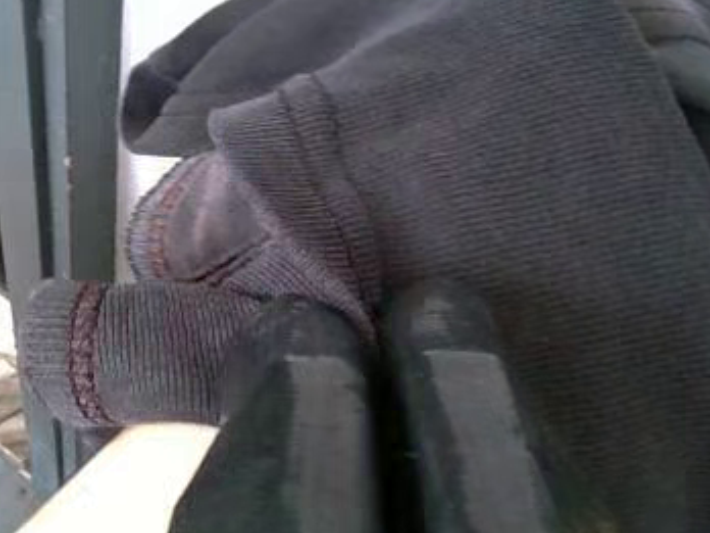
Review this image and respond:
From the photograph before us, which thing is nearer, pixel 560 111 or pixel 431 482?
pixel 431 482

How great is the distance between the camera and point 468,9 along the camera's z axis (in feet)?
0.371

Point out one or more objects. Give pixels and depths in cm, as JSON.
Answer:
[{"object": "dark garment", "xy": [560, 199], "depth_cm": 10.5}]

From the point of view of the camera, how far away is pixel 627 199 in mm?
106

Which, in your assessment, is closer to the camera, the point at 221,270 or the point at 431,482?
the point at 431,482

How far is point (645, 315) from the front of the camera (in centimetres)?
10.5

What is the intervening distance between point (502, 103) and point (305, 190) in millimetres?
28

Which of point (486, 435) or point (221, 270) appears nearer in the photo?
point (486, 435)

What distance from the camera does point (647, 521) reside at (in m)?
0.104

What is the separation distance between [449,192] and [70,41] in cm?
51.6

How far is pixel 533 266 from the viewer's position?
0.103 m

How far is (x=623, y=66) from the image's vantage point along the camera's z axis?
110 millimetres

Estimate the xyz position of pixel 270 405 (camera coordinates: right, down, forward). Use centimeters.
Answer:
(-0.7, 1.1, 6.8)

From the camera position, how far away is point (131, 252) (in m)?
0.132

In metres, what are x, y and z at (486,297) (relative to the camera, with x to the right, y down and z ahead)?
(0.016, 0.004, 0.102)

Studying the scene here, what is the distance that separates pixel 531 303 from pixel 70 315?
2.43 inches

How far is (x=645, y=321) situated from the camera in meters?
0.104

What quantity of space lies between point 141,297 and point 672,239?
0.228 ft
